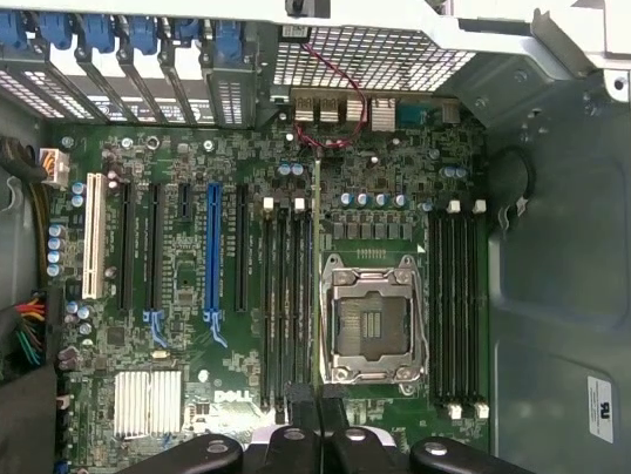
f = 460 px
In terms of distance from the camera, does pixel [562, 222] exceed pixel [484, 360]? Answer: no
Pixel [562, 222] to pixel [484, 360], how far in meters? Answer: roughly 0.128 meters
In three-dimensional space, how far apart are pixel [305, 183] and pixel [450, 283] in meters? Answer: roughly 0.133 meters
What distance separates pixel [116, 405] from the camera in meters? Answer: roughly 0.310 meters
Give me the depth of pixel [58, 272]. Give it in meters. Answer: roughly 0.308 meters
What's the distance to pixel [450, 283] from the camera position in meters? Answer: roughly 0.354 meters
